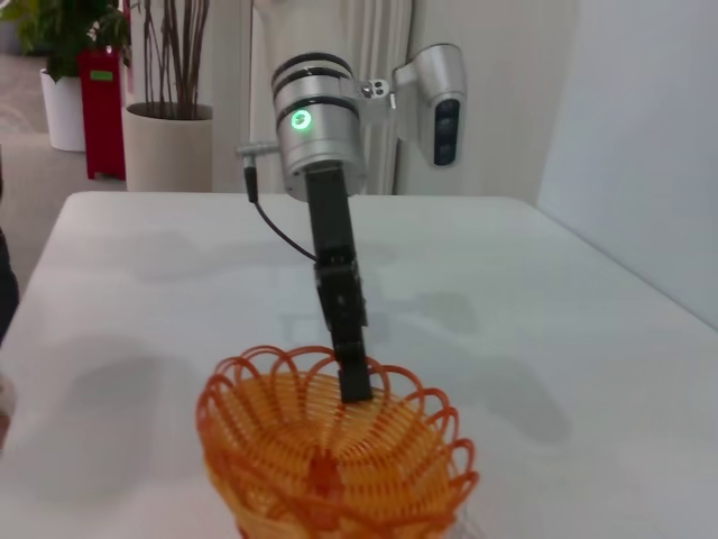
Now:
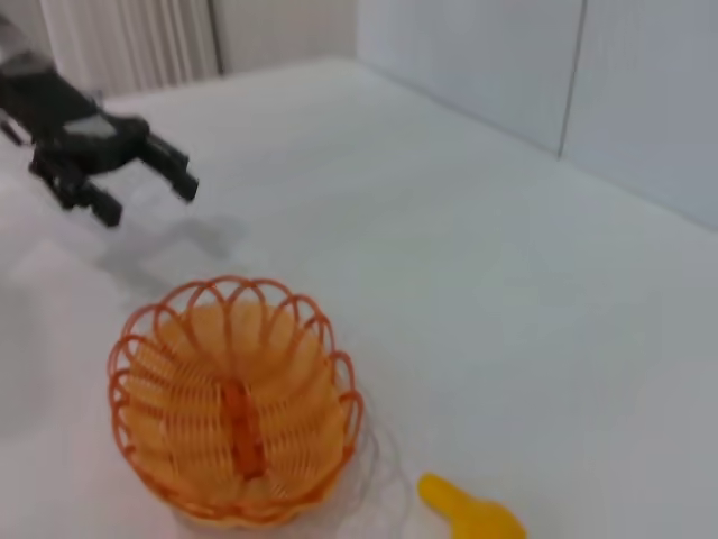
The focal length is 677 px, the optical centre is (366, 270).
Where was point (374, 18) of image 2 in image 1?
[565, 166]
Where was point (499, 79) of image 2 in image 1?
[693, 248]
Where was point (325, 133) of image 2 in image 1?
[490, 257]
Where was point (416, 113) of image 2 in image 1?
[590, 264]
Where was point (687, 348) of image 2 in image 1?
out of view
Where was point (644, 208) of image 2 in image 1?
out of view
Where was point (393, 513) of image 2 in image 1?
out of view
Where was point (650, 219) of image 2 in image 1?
out of view
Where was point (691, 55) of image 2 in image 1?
out of view
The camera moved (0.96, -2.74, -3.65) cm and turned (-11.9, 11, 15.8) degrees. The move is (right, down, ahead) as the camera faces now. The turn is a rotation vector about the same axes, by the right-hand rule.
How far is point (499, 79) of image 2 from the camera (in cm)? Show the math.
Match in image 1: (693, 248)
Lens distortion: small
Corrected for the turn = (693, 248) rotated by (11.9, -11, -15.8) degrees = (519, 42)
Parallax in y = 42 - 79 = -37 px
Pixels from centre = 42 - 270 = -228 px
Depth = (focal length * move down - pixels from centre * move ahead) / parallax = (677 * (-2.74) - (-228) * (-3.65)) / (-37) = (-1854.98 - 832.2) / (-37) = -2687.18 / (-37) = 72.6 cm
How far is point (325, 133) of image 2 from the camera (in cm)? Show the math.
Match in image 1: (490, 257)
Lens distortion: small
Corrected for the turn = (490, 257) rotated by (11.9, -11, -15.8) degrees = (334, 100)
Parallax in y = 100 - 133 = -33 px
Pixels from centre = 100 - 270 = -170 px
Depth = (focal length * move down - pixels from centre * move ahead) / parallax = (677 * (-2.74) - (-170) * (-3.65)) / (-33) = (-1854.98 - 620.5) / (-33) = -2475.48 / (-33) = 75.0 cm
